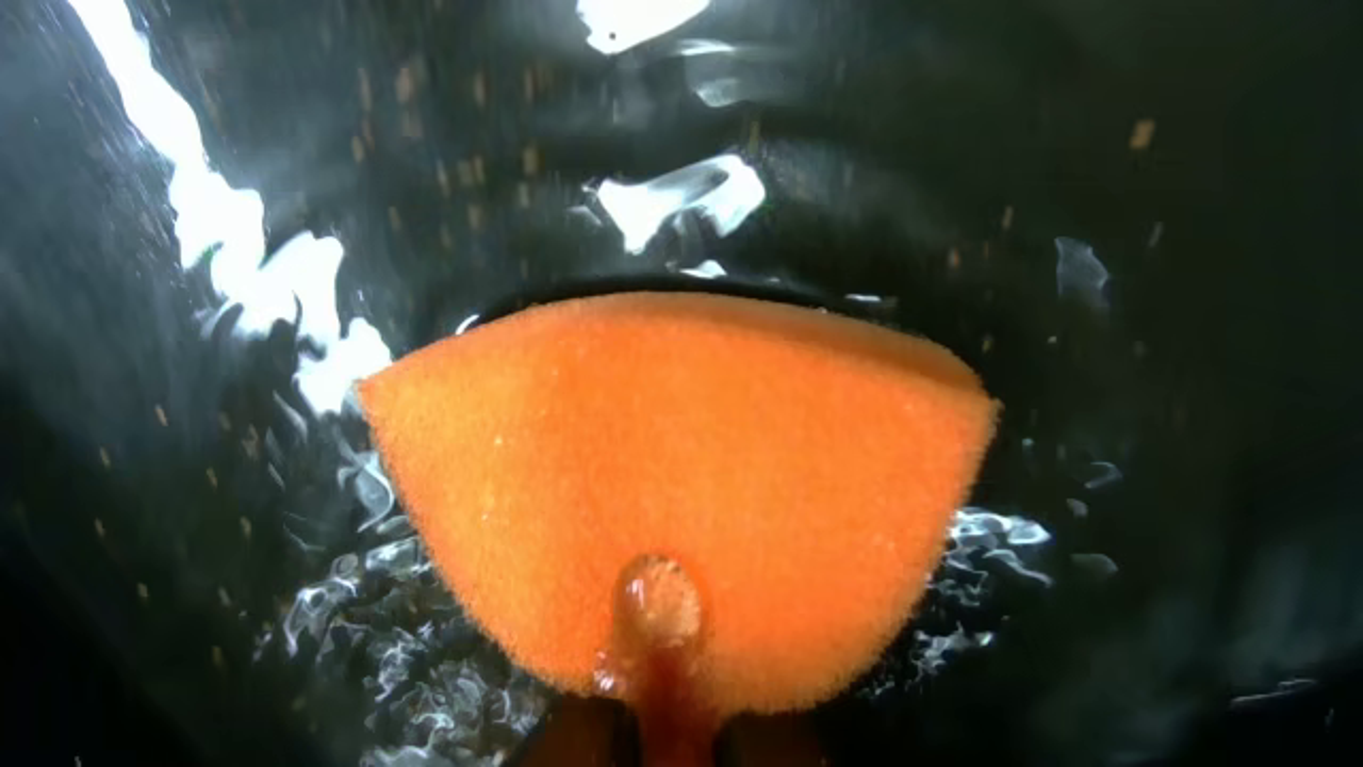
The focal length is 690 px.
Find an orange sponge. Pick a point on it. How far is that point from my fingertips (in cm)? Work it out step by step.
Where the fingertips would meet: pixel (675, 630), depth ≈ 9.5 cm
Orange sponge: pixel (735, 435), depth ≈ 7.5 cm
Forward = object depth - fingertip depth = 7.5 - 9.5 = -2.0 cm
Right of the fingertips ≈ 0.7 cm
Down from the fingertips ≈ -2.8 cm
Distance = √(forward² + right² + down²) = √((-2.0)² + 0.7² + (-2.8)²) = 3.5 cm
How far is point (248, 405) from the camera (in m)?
0.093
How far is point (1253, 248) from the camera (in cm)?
8.3
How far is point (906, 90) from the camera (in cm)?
8.0
